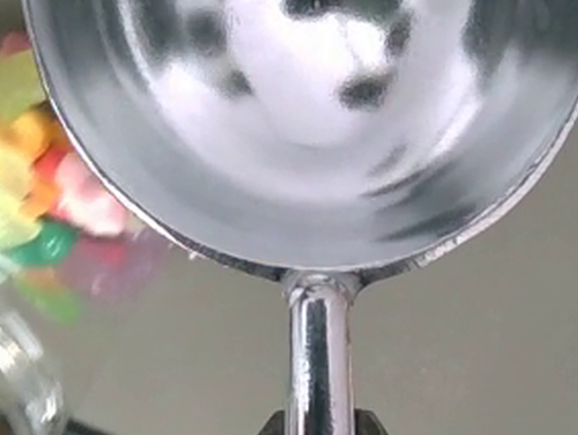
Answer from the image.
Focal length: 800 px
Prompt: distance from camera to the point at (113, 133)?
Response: Maybe 4.2 in.

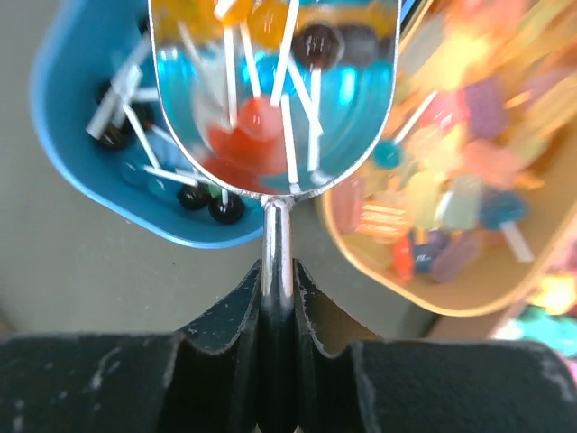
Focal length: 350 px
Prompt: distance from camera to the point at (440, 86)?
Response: Maybe 6.6 in.

